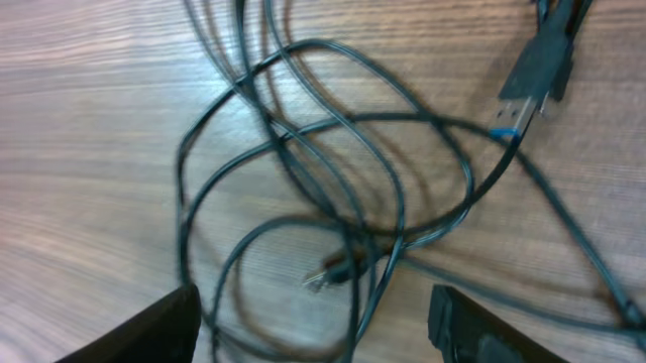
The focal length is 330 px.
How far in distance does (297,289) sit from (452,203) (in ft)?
0.30

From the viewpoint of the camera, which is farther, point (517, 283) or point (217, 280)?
point (217, 280)

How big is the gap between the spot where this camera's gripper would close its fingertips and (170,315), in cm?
4.0

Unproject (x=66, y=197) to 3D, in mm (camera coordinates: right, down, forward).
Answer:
(-193, 13, 247)

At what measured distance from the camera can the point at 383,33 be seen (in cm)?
15.1

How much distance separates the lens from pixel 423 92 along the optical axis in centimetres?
14.6

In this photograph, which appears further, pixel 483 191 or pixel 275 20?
pixel 275 20

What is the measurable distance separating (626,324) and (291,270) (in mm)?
142

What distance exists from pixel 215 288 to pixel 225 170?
7.2 cm

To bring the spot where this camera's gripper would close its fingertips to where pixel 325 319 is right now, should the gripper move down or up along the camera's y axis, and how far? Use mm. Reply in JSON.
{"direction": "down", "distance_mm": 38}

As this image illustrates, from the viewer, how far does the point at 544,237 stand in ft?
0.43

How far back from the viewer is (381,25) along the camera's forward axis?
0.496 feet

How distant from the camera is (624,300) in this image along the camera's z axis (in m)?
0.12

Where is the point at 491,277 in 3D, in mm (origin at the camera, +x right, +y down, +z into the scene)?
(73, 42, 139)

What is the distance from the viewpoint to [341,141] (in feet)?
0.53

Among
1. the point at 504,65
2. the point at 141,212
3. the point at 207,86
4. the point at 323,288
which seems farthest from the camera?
the point at 141,212

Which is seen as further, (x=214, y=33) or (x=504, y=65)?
(x=214, y=33)

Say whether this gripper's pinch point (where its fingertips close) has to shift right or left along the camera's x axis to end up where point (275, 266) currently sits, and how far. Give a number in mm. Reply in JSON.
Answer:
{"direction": "left", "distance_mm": 24}

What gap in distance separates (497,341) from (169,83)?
0.21 meters

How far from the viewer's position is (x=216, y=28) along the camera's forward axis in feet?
0.61

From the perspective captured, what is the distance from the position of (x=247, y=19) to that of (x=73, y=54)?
15.1 centimetres

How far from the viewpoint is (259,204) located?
0.18m

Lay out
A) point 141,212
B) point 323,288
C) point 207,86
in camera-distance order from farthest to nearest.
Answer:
1. point 141,212
2. point 207,86
3. point 323,288

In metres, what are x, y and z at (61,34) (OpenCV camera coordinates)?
(-0.191, -0.108, 0.239)

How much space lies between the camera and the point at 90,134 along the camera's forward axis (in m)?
0.23

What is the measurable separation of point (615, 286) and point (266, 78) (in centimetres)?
17.7

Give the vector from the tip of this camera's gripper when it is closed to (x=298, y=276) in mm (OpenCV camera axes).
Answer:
(-11, 17, 80)
